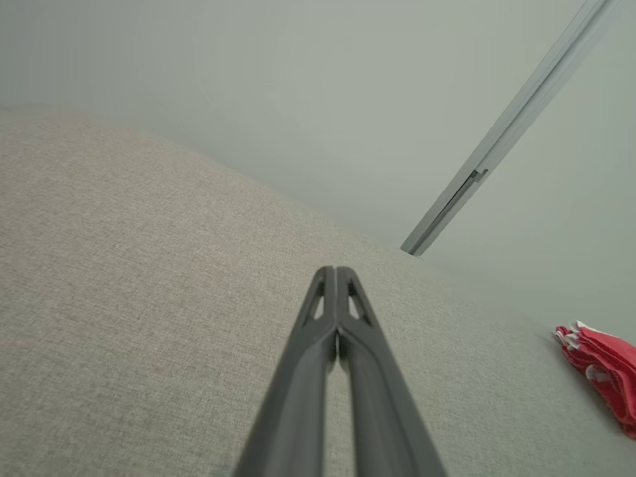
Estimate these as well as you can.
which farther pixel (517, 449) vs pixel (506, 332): Pixel (506, 332)
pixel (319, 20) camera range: 0.567 m
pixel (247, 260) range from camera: 0.289 m
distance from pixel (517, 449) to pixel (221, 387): 0.243 m
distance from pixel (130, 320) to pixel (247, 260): 0.105 m
